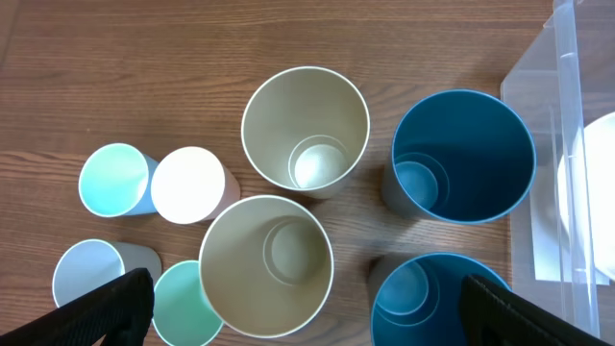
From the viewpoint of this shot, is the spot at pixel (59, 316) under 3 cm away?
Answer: No
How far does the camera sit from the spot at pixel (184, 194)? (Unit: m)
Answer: Roughly 0.303 m
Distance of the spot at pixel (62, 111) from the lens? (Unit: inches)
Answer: Roughly 17.2 in
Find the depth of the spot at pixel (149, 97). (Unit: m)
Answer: Roughly 0.424 m
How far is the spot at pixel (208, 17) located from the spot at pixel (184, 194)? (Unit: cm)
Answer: Roughly 27.7 cm
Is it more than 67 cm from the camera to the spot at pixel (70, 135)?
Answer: No
